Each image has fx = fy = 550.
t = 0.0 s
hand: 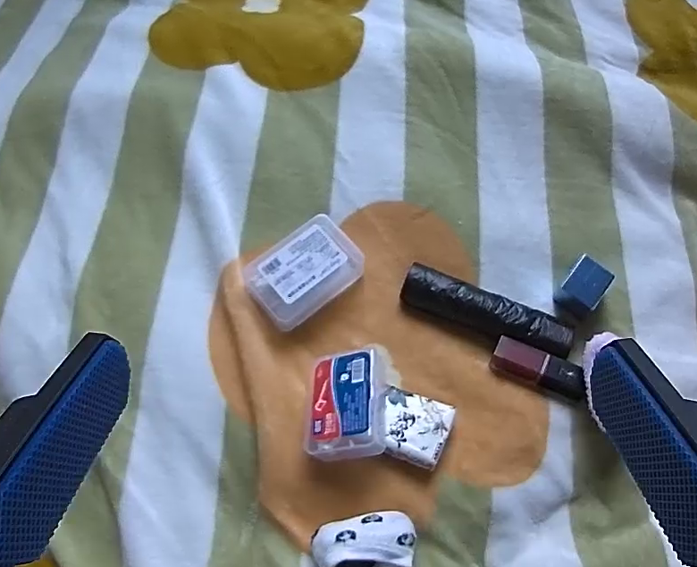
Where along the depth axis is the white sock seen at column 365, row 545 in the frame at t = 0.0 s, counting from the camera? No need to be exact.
0.34 m or so.
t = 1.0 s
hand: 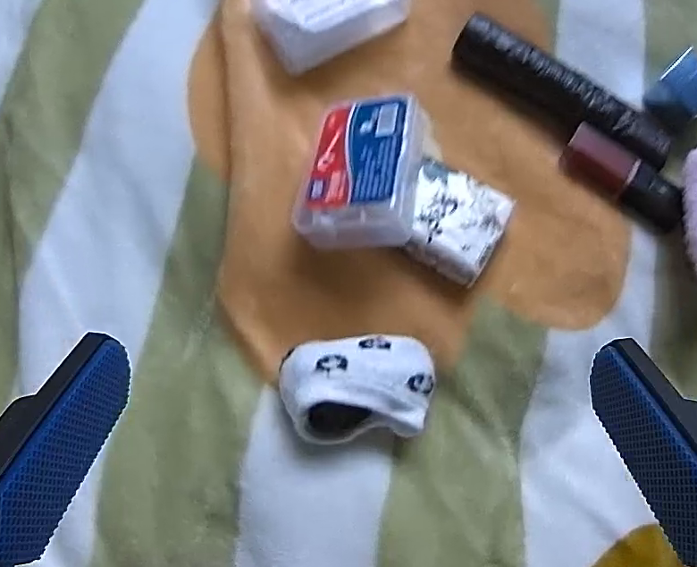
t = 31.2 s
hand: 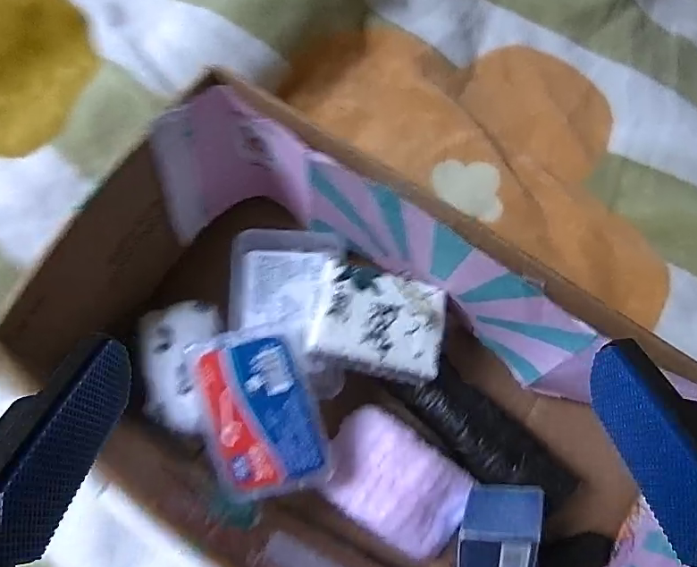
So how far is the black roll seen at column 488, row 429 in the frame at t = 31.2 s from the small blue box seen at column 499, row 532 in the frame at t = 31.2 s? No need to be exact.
It's about 0.06 m.
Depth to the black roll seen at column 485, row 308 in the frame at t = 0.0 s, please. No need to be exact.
It's roughly 0.43 m from the lens.
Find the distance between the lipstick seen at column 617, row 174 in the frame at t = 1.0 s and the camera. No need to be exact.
0.28 m from the camera.
